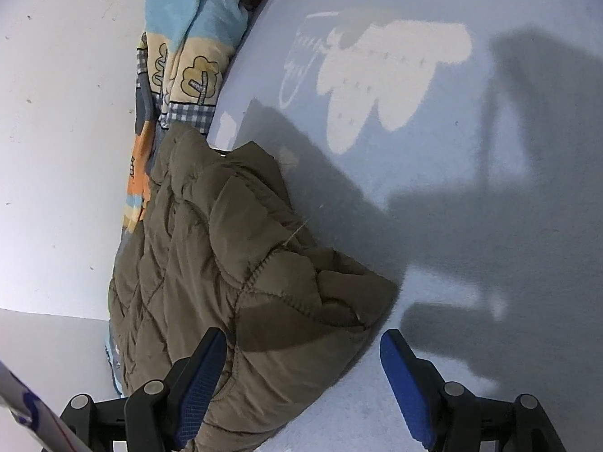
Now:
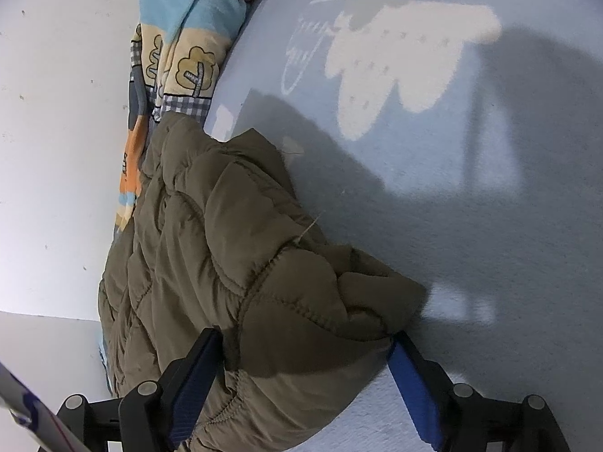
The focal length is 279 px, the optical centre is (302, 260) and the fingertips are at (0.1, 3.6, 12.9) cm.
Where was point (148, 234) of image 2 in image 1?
[159, 237]
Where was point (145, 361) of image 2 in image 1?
[155, 349]
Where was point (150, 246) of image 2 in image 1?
[161, 248]
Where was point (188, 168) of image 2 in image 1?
[194, 180]
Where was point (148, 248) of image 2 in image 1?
[159, 250]
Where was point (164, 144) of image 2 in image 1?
[172, 154]
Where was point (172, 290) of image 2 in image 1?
[181, 286]
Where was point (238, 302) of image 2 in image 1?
[236, 294]
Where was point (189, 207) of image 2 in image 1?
[195, 214]
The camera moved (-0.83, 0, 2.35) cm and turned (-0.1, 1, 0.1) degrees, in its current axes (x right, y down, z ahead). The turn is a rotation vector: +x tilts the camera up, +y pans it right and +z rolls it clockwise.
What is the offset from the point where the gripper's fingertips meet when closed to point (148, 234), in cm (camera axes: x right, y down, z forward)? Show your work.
Match in image 1: (159, 237)
Lens distortion: too large to triangulate
Estimated depth: about 16.5 cm
Right of the camera: about -10.3 cm
Down from the camera: about -1.7 cm
Offset = (right, down, depth) - fingertips = (-10.3, -1.7, 16.5) - (0.1, 3.6, 12.9) = (-10.4, -5.3, 3.6) cm
Between the fingers? no
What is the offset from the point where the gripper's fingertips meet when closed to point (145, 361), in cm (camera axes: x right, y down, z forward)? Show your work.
Match in image 1: (155, 349)
Lens distortion: too large to triangulate
Estimated depth: about 15.0 cm
Right of the camera: about -10.1 cm
Down from the camera: about 6.5 cm
Offset = (right, down, depth) - fingertips = (-10.1, 6.5, 15.0) - (0.1, 3.6, 12.9) = (-10.2, 2.9, 2.1) cm
Between the fingers? no
